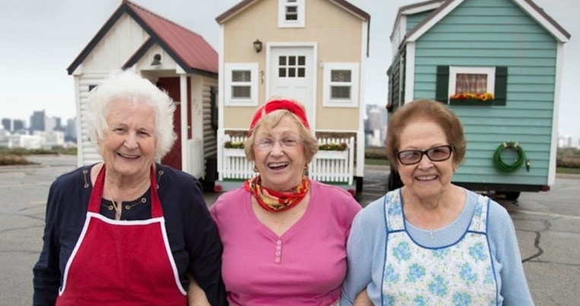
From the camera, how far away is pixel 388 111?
41.7 feet

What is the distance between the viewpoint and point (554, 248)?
5785 mm

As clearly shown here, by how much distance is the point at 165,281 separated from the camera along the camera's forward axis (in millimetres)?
2057

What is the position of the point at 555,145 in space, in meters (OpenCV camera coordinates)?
(4.69, -0.14, 8.11)

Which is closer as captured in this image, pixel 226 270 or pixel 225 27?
pixel 226 270

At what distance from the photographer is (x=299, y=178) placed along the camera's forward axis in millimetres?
2328

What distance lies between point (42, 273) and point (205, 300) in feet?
2.50

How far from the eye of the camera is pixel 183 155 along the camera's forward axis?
9.45 meters

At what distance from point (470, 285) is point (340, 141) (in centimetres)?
715

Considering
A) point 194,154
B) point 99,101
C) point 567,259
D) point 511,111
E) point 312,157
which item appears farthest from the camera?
point 194,154

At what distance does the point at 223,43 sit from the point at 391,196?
7919 mm

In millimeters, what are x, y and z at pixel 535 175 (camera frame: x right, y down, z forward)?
(4369, 399, 8156)

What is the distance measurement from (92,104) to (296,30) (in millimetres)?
7490

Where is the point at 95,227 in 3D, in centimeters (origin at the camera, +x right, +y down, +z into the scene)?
(-85, 33, 201)

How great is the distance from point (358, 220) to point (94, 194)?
121 centimetres

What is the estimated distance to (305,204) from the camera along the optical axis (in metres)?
2.34

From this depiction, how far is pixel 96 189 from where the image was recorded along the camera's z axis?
6.77 ft

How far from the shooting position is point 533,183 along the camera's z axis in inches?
322

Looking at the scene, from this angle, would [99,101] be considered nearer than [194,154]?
Yes

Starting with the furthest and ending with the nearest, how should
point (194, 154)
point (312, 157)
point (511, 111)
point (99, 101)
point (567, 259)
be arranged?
point (194, 154), point (511, 111), point (567, 259), point (312, 157), point (99, 101)

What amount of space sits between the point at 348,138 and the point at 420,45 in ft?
7.22

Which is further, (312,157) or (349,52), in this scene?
(349,52)

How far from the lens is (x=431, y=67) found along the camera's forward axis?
8281mm
